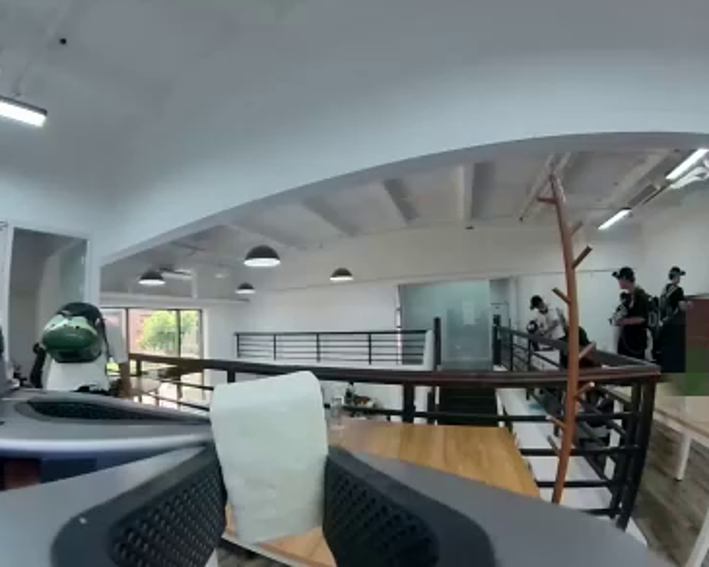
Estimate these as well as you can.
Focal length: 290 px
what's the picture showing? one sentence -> A wide-angle gripper view of a bright upper-floor workspace with dark railings, a wooden coat stand, hanging dome lamps and a few people standing at the right.
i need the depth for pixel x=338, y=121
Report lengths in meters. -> 1.77 metres
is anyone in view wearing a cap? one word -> Yes
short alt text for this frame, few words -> Gripper view of a railed mezzanine office
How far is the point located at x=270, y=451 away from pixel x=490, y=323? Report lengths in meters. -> 6.61 metres
